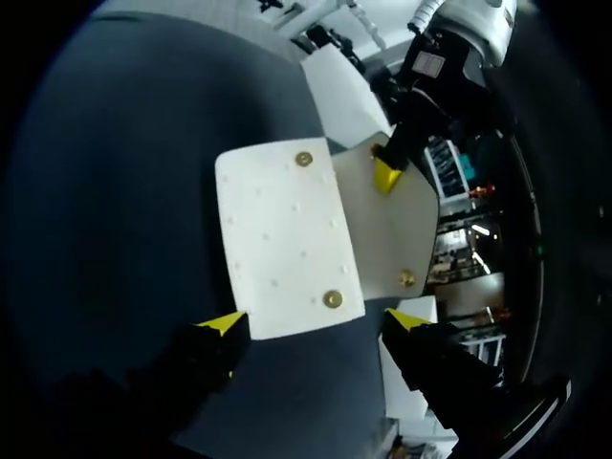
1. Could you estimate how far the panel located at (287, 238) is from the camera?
about 0.196 metres
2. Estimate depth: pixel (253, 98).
about 0.321 metres
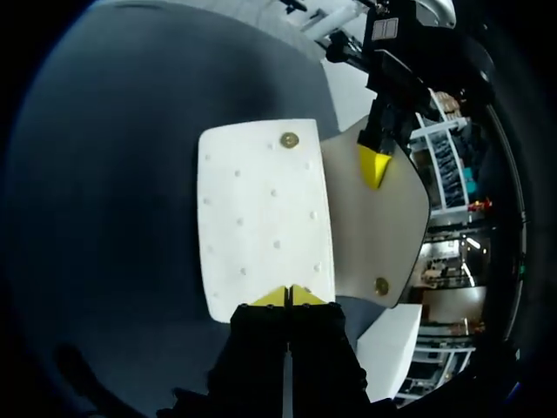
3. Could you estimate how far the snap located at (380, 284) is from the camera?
about 0.152 metres
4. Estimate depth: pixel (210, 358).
about 0.171 metres
